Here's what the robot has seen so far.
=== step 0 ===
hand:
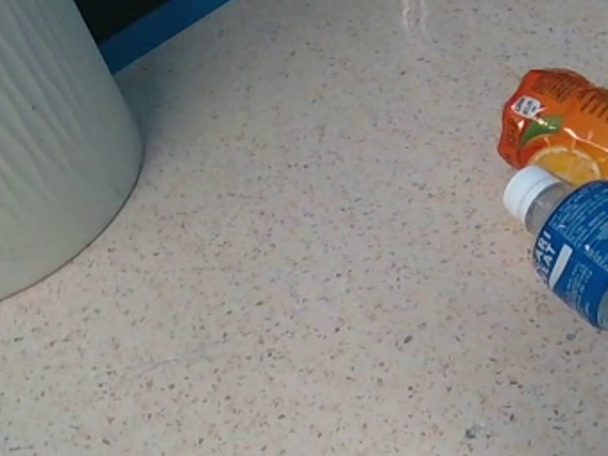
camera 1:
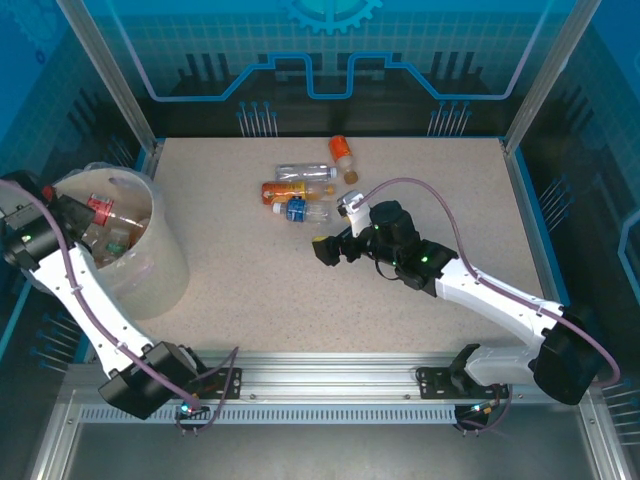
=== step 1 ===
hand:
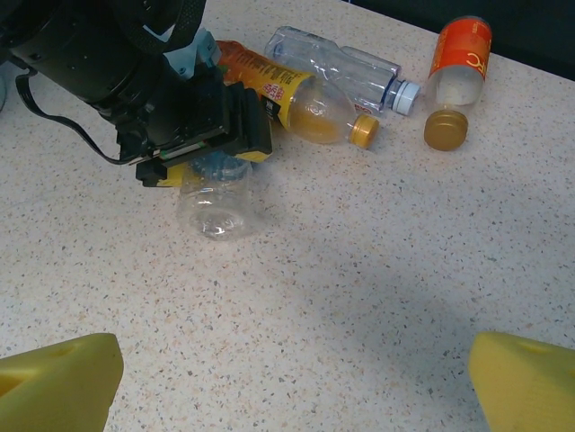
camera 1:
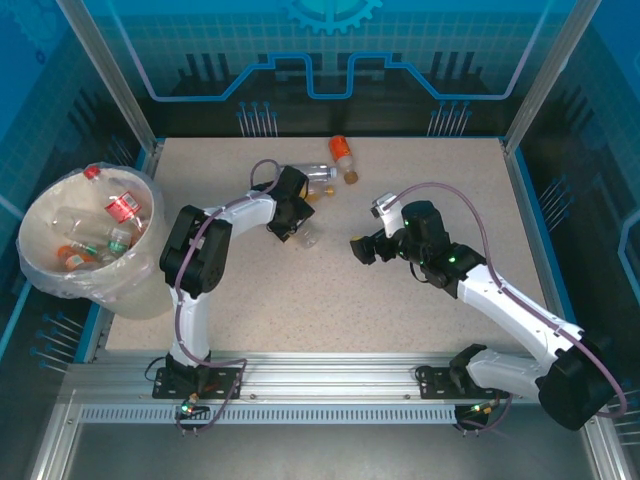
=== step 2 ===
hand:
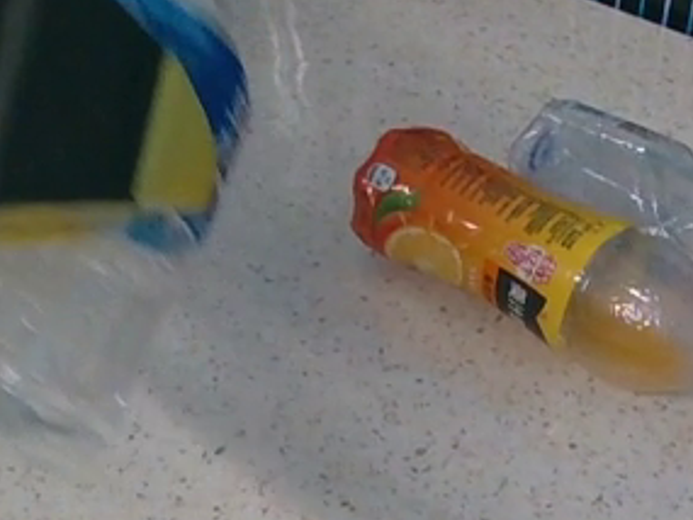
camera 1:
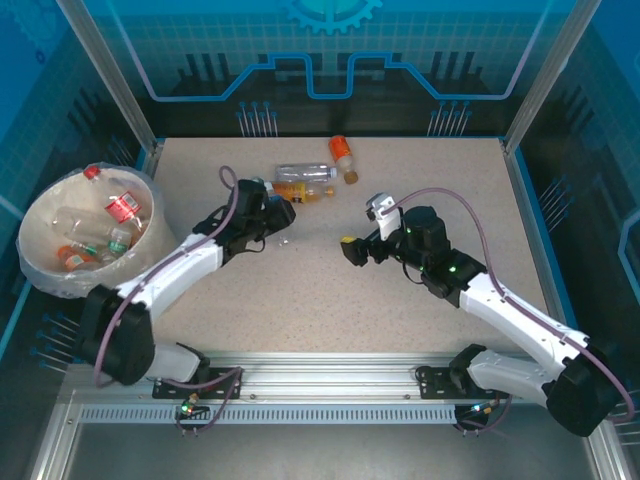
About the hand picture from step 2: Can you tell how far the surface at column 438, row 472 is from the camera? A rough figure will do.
approx. 38 centimetres
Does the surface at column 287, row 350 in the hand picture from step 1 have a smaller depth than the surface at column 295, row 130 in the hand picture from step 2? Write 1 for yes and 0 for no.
1
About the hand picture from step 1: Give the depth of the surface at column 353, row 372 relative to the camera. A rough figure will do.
approx. 27 centimetres
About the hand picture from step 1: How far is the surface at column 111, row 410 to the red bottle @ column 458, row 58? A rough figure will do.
approx. 45 centimetres
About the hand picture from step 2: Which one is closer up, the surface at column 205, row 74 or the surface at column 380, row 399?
the surface at column 205, row 74
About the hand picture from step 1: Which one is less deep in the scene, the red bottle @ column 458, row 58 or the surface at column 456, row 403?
the surface at column 456, row 403
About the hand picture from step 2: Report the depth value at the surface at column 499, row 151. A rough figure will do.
approx. 54 centimetres
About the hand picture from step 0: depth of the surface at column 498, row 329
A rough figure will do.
approx. 36 centimetres
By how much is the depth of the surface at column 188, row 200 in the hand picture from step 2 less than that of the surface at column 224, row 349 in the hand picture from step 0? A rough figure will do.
17 centimetres
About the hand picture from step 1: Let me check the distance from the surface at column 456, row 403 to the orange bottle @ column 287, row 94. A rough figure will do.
approx. 30 centimetres
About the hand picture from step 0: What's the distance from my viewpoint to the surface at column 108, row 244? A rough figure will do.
approx. 49 centimetres
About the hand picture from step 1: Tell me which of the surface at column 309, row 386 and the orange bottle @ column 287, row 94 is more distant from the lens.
the orange bottle @ column 287, row 94
